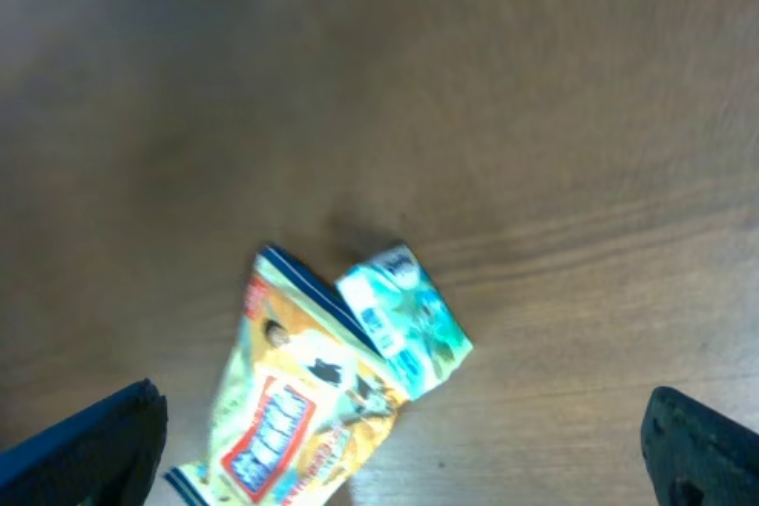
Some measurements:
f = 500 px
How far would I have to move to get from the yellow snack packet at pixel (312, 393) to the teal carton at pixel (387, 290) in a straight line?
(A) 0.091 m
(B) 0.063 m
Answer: (A)
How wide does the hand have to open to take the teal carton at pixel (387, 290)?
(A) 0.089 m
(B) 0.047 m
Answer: (B)
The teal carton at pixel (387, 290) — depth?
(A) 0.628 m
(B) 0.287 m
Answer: (B)
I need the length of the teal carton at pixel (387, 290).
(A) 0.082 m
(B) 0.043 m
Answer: (A)
